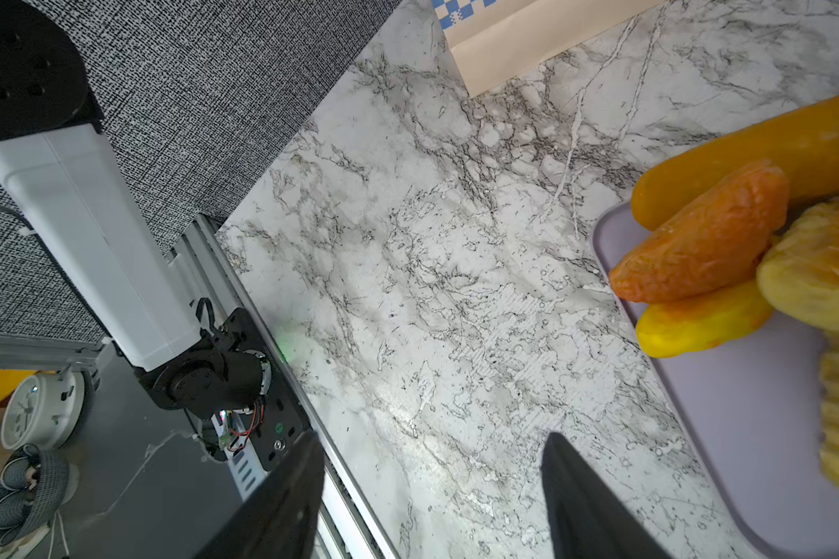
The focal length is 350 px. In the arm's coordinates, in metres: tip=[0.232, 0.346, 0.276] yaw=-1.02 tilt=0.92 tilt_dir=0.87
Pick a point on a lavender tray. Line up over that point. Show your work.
Lavender tray: at (743, 391)
Going straight down, the gripper lands at: (538, 419)
Error right in the picture ≈ 0.155 m
Error up in the picture ≈ 0.019 m
Picture right, in the arm's axes = (cos(yaw), sin(yaw)) = (cos(-1.02), sin(-1.02)) = (0.523, -0.852)
Picture up, in the arm's axes = (-sin(yaw), cos(yaw)) = (0.852, 0.523)
Move = error right * picture right + error up * picture up = 0.155 * (0.523, -0.852) + 0.019 * (0.852, 0.523) = (0.097, -0.122) m
Goal = tip + move = (0.232, 0.346) + (0.097, -0.122) = (0.329, 0.224) m
Length of the move = sqrt(0.097^2 + (-0.122)^2) = 0.156 m
Lined up before moving (within 0.02 m)? 0.156 >= 0.02, so no
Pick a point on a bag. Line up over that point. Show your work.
Bag: at (519, 3)
Going straight down, the gripper lands at: (538, 419)
Error right in the picture ≈ 0.036 m (as if seen from straight overhead; perspective puts the point's pixel left of the landing spot)
Error up in the picture ≈ 0.362 m
Picture right, in the arm's axes = (cos(yaw), sin(yaw)) = (cos(-1.02), sin(-1.02)) = (0.523, -0.852)
Picture up, in the arm's axes = (-sin(yaw), cos(yaw)) = (0.852, 0.523)
Move = error right * picture right + error up * picture up = 0.036 * (0.523, -0.852) + 0.362 * (0.852, 0.523) = (0.327, 0.159) m
Goal = tip + move = (0.232, 0.346) + (0.327, 0.159) = (0.559, 0.505) m
Length of the move = sqrt(0.327^2 + 0.159^2) = 0.364 m
Lined up before moving (within 0.02 m)? 0.364 >= 0.02, so no
